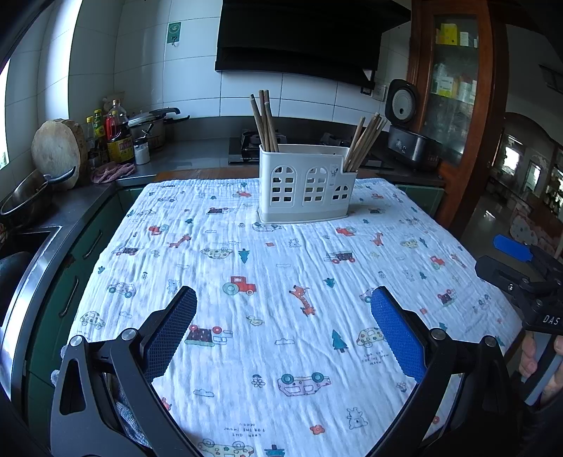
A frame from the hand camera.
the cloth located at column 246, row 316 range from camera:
25 centimeters.
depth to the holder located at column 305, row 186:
39 centimeters.
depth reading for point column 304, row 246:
37 centimeters.
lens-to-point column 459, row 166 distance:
86 centimeters.
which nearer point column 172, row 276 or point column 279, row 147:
Point column 172, row 276.
